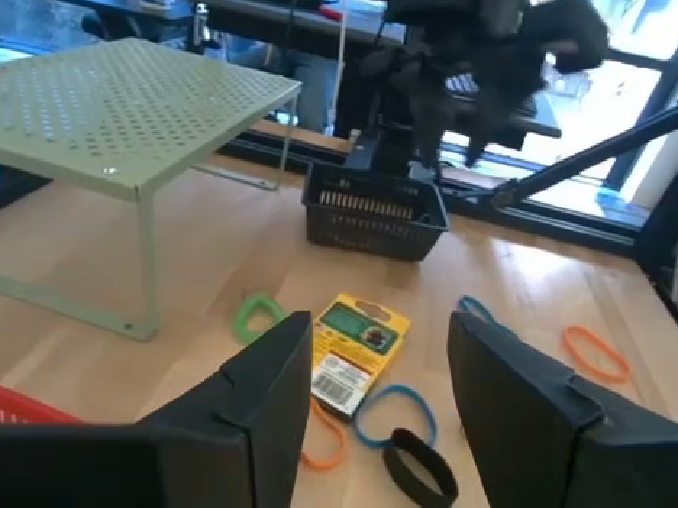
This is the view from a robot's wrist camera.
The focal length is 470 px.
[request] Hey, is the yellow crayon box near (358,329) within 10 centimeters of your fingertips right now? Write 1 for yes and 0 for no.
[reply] 0
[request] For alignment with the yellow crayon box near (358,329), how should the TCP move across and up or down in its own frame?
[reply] 0.8 centimeters right and 13.8 centimeters down
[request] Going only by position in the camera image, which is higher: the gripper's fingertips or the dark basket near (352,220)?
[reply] the dark basket near (352,220)
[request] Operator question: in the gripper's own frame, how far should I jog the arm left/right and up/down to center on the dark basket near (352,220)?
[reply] 0.5 centimeters right and 7.8 centimeters down
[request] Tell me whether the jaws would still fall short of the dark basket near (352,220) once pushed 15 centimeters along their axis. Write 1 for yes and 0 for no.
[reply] 1
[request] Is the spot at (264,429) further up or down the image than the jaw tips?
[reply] down
